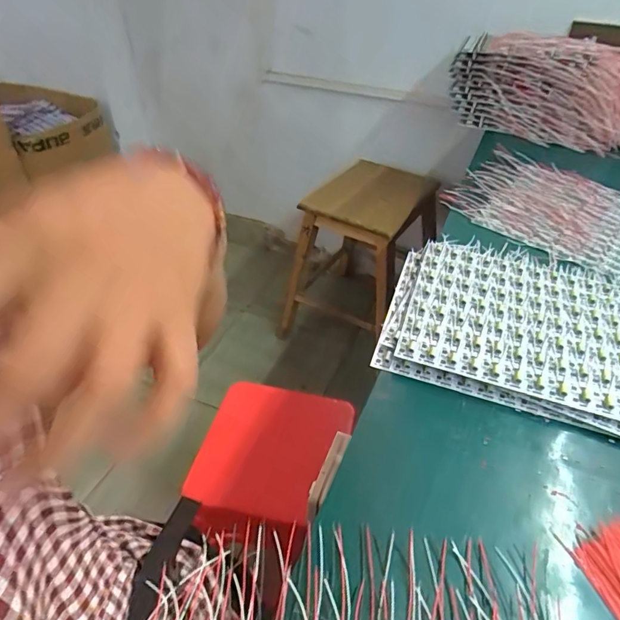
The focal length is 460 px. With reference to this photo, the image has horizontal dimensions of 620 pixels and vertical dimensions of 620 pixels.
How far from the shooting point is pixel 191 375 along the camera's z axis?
0.606 ft

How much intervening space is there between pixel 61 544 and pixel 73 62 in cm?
185.8

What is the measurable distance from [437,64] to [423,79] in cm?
10.7

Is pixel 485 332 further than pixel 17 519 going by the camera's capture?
Yes

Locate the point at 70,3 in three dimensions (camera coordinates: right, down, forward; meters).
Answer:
(-0.776, -0.997, 1.561)

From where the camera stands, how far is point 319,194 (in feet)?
3.97

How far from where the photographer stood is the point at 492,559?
1.167 ft

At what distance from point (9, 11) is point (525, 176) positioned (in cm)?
174.8

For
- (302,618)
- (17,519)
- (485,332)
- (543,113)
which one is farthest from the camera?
(543,113)

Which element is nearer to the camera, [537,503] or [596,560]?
[596,560]

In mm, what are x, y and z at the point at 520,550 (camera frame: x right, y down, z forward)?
(169, 192, 363)

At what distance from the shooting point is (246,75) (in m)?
1.45

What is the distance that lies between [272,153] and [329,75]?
0.58 meters

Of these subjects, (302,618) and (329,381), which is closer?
(302,618)

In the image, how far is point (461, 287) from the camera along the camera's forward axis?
0.58m

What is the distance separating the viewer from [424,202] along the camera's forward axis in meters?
1.23

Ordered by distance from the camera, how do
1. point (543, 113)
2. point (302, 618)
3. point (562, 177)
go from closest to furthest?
point (302, 618)
point (562, 177)
point (543, 113)

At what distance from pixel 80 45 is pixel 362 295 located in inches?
50.97

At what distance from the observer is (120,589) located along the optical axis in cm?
29.8

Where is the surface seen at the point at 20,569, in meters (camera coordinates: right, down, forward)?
(-0.119, 0.107, 0.201)

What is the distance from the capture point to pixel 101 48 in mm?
1622

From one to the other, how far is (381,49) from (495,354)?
2.884 ft

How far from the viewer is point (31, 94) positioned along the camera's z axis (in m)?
1.48
